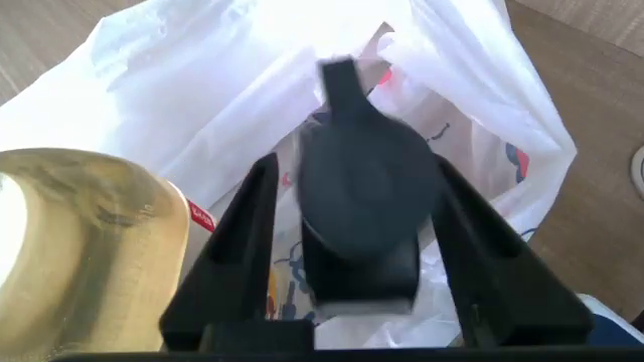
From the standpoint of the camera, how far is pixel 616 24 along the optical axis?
0.207m

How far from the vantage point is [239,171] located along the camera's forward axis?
0.217 meters

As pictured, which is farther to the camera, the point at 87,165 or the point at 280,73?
the point at 280,73

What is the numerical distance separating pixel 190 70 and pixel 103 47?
0.050 metres

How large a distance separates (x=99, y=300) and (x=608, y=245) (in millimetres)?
240

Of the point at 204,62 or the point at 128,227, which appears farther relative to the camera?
the point at 204,62

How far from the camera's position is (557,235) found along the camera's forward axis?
189 millimetres

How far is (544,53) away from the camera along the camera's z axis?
247mm

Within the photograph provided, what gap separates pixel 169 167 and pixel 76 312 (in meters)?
0.157

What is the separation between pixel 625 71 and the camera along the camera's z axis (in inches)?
8.62

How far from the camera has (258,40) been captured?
0.223m

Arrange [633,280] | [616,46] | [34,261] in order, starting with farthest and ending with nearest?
1. [616,46]
2. [633,280]
3. [34,261]

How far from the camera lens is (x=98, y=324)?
71 mm

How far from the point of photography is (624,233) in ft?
0.610

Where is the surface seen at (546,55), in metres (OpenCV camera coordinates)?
(0.171, -0.092, 0.246)

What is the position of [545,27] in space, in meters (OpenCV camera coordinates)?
(0.168, -0.112, 0.242)

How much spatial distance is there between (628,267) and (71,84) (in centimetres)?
32.5

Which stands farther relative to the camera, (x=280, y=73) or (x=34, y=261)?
(x=280, y=73)

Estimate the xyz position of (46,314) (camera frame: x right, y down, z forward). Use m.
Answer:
(-0.054, 0.027, 0.064)

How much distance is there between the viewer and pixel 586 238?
18.7 cm

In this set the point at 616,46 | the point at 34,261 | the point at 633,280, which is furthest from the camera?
the point at 616,46

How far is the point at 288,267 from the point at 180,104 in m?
0.129
